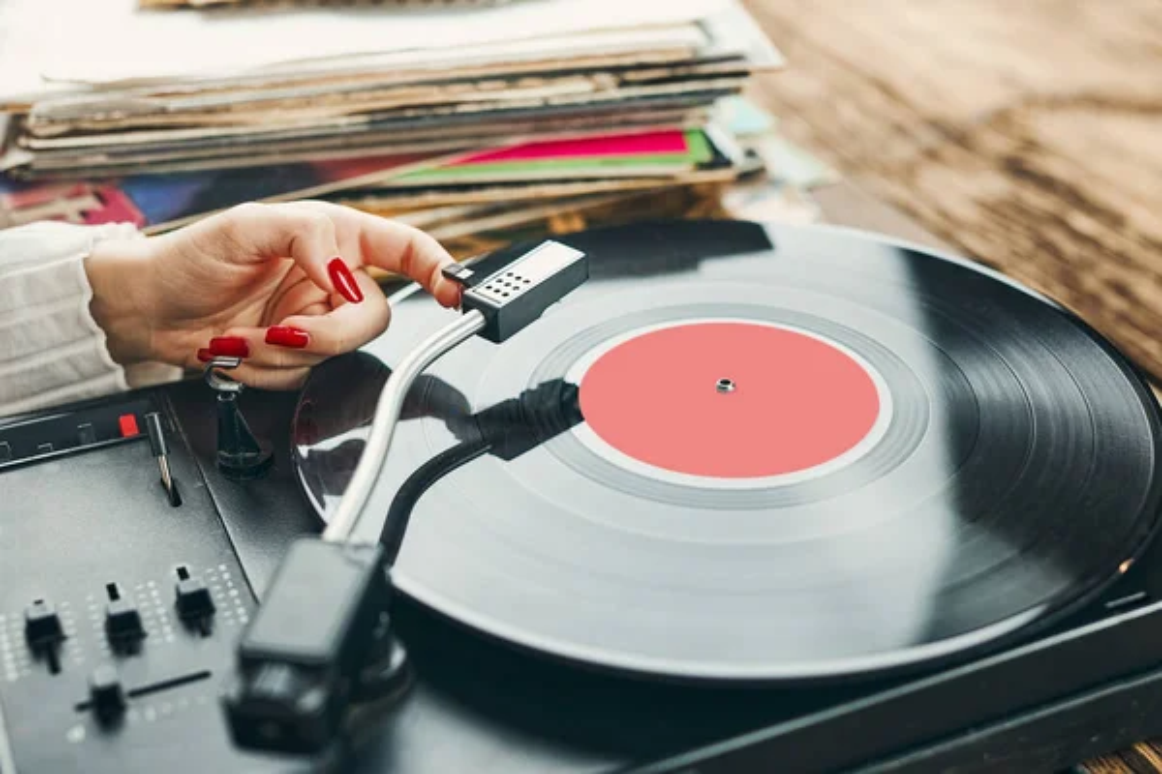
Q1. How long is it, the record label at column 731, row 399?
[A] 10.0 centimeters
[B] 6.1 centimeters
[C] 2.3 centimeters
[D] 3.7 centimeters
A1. [A] 10.0 centimeters

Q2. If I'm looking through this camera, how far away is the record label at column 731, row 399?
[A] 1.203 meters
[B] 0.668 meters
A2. [B] 0.668 meters

